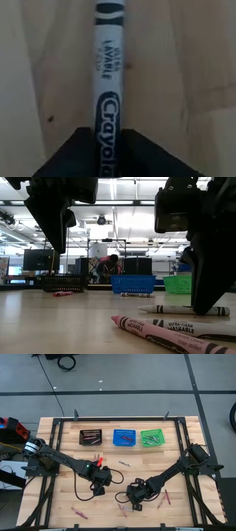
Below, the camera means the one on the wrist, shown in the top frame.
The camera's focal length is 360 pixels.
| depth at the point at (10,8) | 113 millimeters |
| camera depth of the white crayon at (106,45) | 108 millimeters |
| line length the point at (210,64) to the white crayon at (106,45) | 33 millimeters |
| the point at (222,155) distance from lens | 115 millimeters |
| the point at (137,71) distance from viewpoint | 114 millimeters |
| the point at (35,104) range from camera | 114 millimeters |
